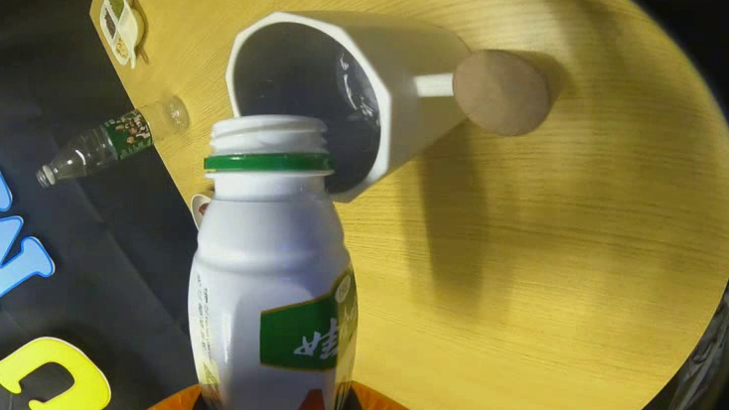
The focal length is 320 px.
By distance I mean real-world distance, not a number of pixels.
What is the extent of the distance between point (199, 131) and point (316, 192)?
1.239 ft

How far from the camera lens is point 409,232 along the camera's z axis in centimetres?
26.4

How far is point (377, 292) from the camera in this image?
31.9 centimetres

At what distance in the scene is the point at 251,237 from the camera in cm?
8.0

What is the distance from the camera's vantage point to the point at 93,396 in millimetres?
427

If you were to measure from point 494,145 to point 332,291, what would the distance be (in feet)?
0.503

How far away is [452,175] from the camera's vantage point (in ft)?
0.708

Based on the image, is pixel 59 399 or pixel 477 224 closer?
pixel 477 224

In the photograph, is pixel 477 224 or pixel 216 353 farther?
pixel 477 224

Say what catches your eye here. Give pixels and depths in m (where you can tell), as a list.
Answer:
- wooden table (532, 288): 0.206 m
- white juice bottle (274, 288): 0.077 m
- clear plastic bottle (105, 140)
- white cup (408, 75)
- round brown coaster (500, 92)

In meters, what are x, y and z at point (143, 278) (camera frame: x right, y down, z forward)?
(-0.520, 0.190, 0.610)

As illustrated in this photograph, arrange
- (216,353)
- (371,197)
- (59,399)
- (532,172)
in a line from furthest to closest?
(59,399) > (371,197) > (532,172) > (216,353)

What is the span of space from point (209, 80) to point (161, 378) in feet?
2.680

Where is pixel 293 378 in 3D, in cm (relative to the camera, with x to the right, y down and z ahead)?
(-1.9, 5.8, 8.0)

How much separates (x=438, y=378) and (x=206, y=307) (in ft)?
1.101

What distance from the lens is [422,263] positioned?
26.7 centimetres

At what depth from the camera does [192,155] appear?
1.409 feet

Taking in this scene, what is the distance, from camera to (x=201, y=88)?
1.107ft
